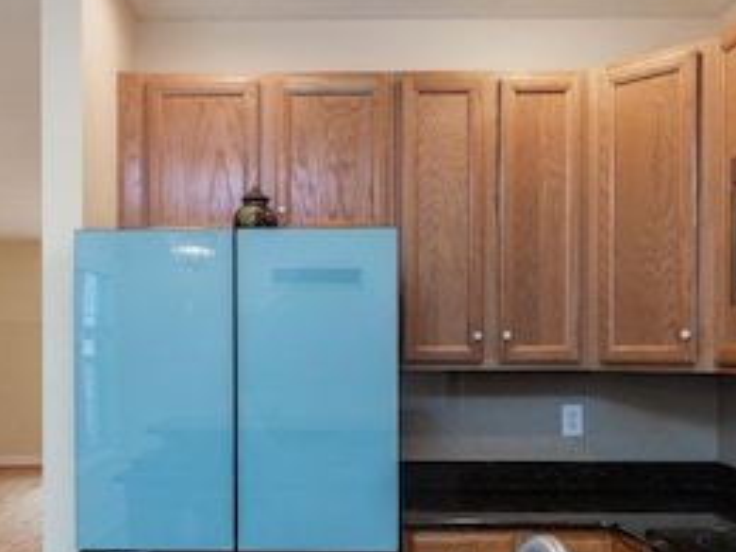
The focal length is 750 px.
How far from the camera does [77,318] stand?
76.5 inches

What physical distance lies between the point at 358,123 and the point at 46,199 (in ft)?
3.34

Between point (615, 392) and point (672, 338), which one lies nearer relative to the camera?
point (672, 338)

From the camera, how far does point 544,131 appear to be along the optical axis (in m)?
2.57

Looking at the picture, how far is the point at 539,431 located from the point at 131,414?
154 cm

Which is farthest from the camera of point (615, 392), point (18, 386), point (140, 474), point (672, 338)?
point (18, 386)

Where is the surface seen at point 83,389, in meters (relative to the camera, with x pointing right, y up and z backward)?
(-0.77, -0.31, -1.92)

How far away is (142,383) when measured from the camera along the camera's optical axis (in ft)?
6.33

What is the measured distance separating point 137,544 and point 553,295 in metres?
1.51

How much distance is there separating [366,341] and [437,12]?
1.38 meters

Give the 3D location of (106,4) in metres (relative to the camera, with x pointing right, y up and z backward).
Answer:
(-0.83, 0.83, -2.38)

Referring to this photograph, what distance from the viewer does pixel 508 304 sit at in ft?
8.20

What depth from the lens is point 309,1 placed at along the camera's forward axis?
2.69 metres

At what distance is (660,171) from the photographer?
7.99 feet

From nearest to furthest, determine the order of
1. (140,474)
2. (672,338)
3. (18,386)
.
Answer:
(140,474), (672,338), (18,386)

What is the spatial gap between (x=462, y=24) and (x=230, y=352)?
5.26 ft

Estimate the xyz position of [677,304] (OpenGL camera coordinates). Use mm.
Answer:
(933, -103, -2380)

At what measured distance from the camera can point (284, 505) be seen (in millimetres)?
1941

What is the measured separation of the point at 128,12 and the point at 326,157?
90 centimetres

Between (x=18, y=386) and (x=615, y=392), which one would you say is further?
(x=18, y=386)

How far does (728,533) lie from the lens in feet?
6.63

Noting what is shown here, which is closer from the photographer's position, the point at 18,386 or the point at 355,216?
the point at 355,216

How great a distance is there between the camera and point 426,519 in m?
2.16
